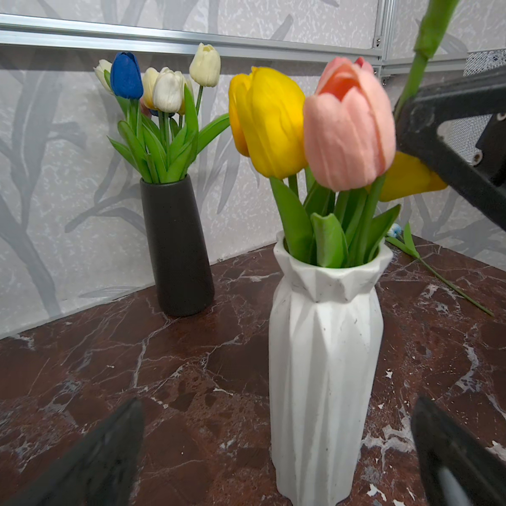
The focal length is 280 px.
1. Viewed from the camera, which direction does the white vase seen at x=324, y=315 move if it trades places with the black vase seen at x=184, y=281: right or left?
left
2. If a lamp at the camera lit two equally pale objects, which would get more light, the black vase seen at x=184, y=281 or the white vase seen at x=324, y=315?
the white vase
3. Consider two statements: the black vase seen at x=184, y=281 is to the right of the flower seen at x=350, y=135, and the black vase seen at x=184, y=281 is to the left of the flower seen at x=350, y=135. Which statement fails, the second claim or the first claim?
the first claim
4. Suppose the lens is sharp at the distance of the white vase seen at x=324, y=315. Is the black vase seen at x=184, y=281 blurry from being behind the focus or in front of the focus?
behind the focus
5. After rotating the image 180 degrees, would the flower seen at x=350, y=135 be shown higher than the black vase seen at x=184, y=281?
no
6. A scan reads the image's pixels row by row starting from the top. Which does it reach first, the white vase seen at x=324, y=315 or the flower seen at x=350, y=135?
the flower
